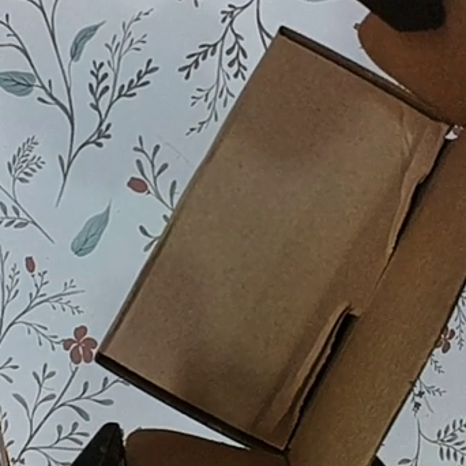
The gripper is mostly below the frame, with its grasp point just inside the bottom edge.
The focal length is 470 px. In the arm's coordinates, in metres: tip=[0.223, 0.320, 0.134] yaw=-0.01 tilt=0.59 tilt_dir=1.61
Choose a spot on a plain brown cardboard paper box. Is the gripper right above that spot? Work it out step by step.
Plain brown cardboard paper box: at (296, 230)
Going straight down, the gripper lands at: (226, 415)
Offset right in the image ≈ 0.020 m
Offset up in the image ≈ 0.049 m
Image right, in the arm's axes = (cos(yaw), sin(yaw)) = (cos(-0.01), sin(-0.01)) = (1.000, -0.010)
Image up, in the arm's axes = (-sin(yaw), cos(yaw)) = (0.010, 1.000)
Move = offset right × image right + offset up × image up = 0.020 × (1.000, -0.010) + 0.049 × (0.010, 1.000) = (0.020, 0.049) m
Target = tip + move = (0.223, 0.320) + (0.020, 0.049) = (0.243, 0.369) m
Distance to move = √(0.020² + 0.049²) = 0.053 m
Lined up (within 0.02 m)? 0.053 ≥ 0.02, so no
